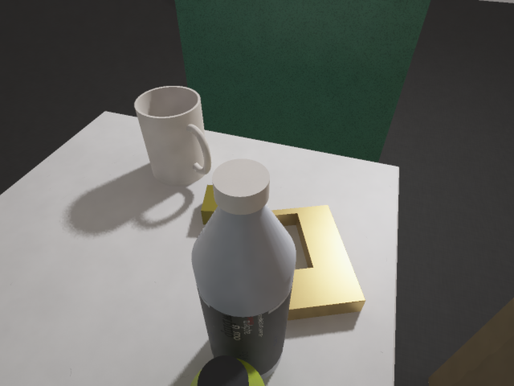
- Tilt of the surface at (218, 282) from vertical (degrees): 26
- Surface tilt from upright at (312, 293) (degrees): 90
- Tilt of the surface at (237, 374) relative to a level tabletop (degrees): 0
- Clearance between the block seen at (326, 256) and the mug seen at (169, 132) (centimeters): 9.4
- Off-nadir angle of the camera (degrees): 46
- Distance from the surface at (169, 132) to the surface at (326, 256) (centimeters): 24.3
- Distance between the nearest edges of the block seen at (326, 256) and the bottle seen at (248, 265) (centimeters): 0.9
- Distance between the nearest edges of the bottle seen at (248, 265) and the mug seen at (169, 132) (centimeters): 18.2
